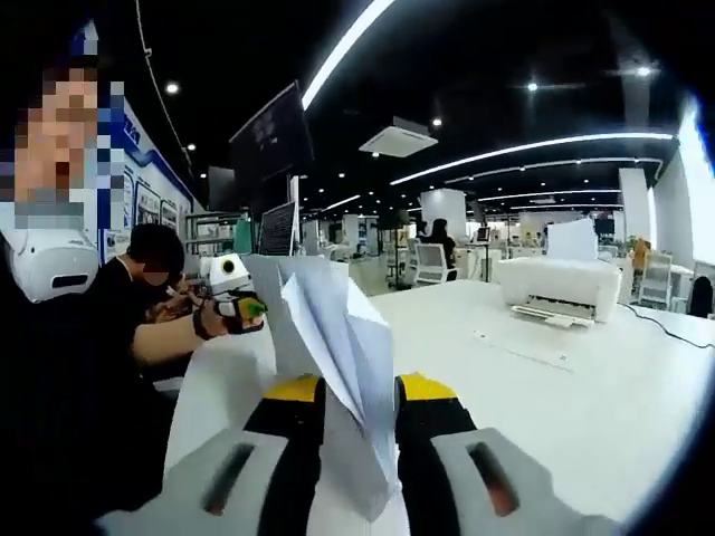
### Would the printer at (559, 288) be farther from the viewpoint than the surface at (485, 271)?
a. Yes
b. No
b

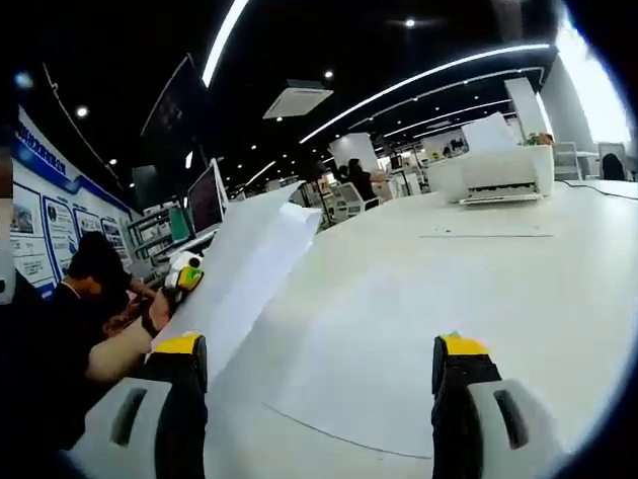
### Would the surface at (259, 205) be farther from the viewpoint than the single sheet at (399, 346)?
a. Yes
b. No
a

